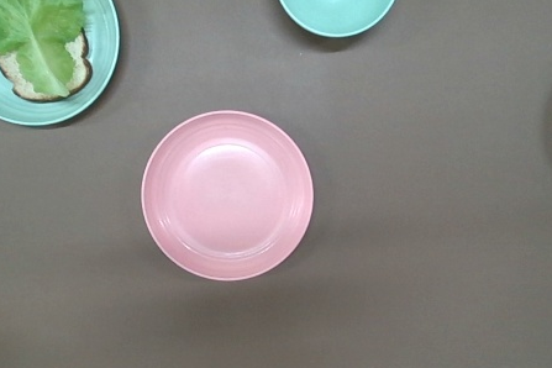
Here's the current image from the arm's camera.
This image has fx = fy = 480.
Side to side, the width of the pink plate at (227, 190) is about 20 cm.
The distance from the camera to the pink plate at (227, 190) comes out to 57 cm.
